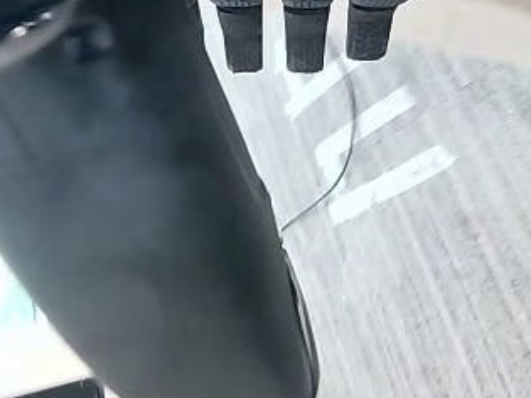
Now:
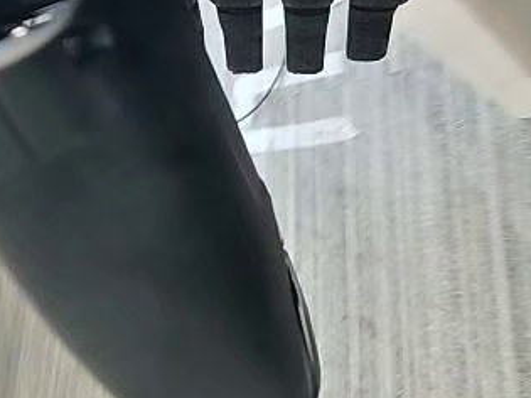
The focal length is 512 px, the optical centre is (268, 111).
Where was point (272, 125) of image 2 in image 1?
[368, 180]
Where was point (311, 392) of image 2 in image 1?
on the gripper
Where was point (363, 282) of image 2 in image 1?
[528, 308]
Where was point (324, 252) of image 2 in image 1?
[474, 289]
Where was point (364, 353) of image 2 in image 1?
out of view
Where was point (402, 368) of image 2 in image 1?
out of view
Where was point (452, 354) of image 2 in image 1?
out of view
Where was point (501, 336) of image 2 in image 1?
out of view
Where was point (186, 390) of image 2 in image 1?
on the gripper
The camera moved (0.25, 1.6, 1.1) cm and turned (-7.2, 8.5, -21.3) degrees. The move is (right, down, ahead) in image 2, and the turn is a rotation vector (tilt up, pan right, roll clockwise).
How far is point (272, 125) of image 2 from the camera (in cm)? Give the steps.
Match in image 1: (368, 180)
Lens distortion: small
With the camera's turn undone = (368, 180) rotated by (7.2, -8.5, 21.3) degrees = (272, 133)
Disparity in y = 133 − 125 = 8 px, too small to triangulate
Depth by eye ≈ 92.7 cm
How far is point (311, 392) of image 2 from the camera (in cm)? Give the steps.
Match in image 1: it moves with the camera, so can't triangulate
Depth by eye ≈ 7.6 cm
